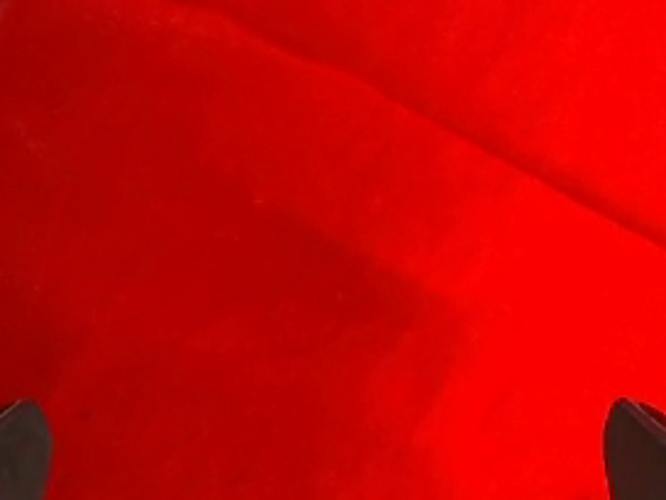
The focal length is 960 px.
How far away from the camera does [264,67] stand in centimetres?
17.9

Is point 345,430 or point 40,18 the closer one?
point 40,18

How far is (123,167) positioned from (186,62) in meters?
0.022

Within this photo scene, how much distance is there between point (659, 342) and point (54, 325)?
0.133 meters

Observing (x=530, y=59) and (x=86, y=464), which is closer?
(x=86, y=464)

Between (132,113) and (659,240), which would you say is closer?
(132,113)

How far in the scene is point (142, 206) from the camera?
0.567 feet

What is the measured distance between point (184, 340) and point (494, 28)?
3.47 inches

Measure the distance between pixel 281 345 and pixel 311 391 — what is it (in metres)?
0.011

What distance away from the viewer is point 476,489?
0.203 metres

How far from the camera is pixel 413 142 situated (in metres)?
0.191

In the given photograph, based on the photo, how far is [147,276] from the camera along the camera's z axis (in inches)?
6.86

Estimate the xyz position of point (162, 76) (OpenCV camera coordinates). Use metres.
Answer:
(-0.030, -0.031, 0.173)

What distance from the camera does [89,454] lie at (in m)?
0.173

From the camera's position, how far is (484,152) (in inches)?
7.76

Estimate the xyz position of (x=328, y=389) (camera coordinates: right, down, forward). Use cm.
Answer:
(-0.1, 2.8, 18.9)

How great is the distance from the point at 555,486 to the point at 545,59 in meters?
0.093

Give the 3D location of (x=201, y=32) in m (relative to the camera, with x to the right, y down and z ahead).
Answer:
(-0.024, -0.039, 0.175)

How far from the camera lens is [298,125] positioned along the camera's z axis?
0.182 meters

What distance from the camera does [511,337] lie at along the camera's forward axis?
0.203 metres

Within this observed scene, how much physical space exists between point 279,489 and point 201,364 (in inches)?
1.18
